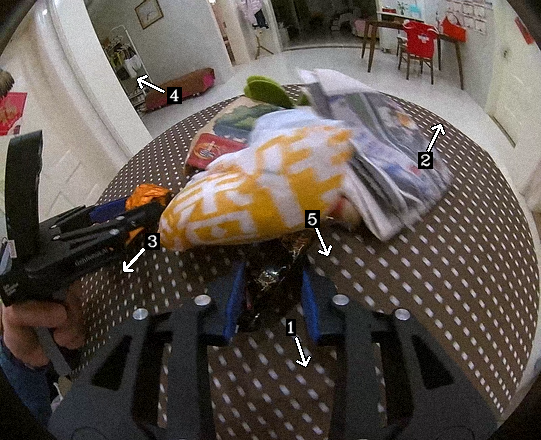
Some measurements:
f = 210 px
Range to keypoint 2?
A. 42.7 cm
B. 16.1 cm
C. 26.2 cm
B
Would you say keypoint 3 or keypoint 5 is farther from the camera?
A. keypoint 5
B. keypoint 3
B
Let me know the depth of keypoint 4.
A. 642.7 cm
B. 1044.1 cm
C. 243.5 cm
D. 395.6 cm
C
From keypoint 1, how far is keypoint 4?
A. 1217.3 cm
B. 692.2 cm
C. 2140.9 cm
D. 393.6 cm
D
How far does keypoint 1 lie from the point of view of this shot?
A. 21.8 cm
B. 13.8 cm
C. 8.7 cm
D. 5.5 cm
C
